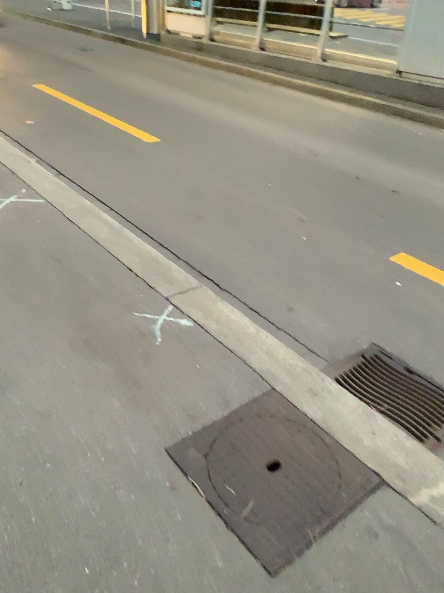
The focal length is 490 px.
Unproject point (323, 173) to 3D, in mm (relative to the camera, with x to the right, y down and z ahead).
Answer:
(936, -1059, 4469)

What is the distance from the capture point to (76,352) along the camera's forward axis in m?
2.04

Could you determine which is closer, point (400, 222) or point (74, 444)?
point (74, 444)

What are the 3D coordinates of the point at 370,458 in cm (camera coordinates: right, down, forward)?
(52, 59, 172)

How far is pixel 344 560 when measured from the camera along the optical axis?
4.53 feet

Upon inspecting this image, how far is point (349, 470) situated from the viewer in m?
1.66

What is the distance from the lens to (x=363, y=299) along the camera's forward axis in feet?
8.98

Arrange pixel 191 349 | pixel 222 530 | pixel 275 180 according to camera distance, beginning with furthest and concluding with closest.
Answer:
pixel 275 180
pixel 191 349
pixel 222 530

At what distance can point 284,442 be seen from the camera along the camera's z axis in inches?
68.5

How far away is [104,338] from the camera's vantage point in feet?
6.98

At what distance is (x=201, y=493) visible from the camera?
153cm

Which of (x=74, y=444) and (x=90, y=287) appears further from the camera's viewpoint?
(x=90, y=287)

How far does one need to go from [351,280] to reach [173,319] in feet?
3.84

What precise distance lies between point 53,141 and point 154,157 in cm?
104

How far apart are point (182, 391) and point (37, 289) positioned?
995mm

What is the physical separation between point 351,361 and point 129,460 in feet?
3.87

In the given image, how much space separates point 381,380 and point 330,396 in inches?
14.8

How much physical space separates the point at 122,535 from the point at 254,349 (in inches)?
38.9

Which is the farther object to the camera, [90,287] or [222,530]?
[90,287]

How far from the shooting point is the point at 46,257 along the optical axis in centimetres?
271

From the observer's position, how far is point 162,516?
4.75 feet

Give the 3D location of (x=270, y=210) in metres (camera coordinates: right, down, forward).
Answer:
(0.37, -0.59, 3.68)

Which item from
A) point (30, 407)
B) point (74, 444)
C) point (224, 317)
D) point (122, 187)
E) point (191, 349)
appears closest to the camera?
point (74, 444)
